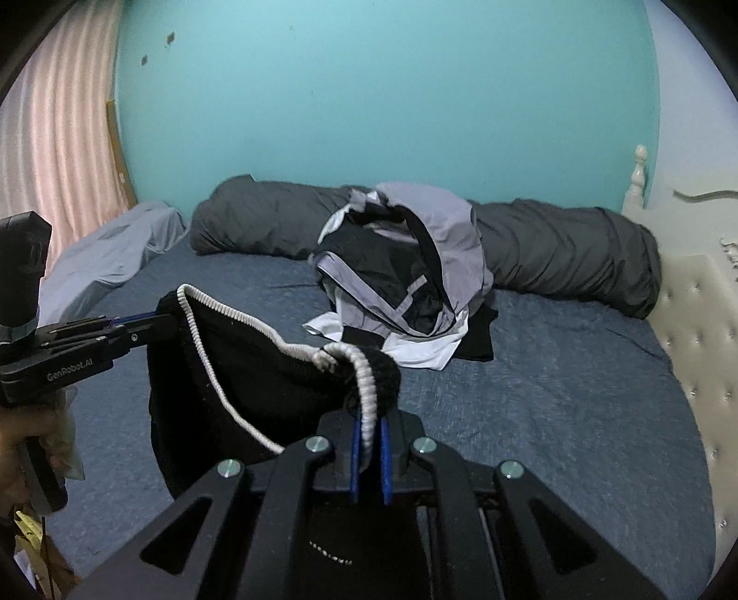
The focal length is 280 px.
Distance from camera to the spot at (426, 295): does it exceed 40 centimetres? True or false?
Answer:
true
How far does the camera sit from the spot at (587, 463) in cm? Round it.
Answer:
36 centimetres
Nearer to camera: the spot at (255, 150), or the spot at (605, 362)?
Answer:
the spot at (605, 362)
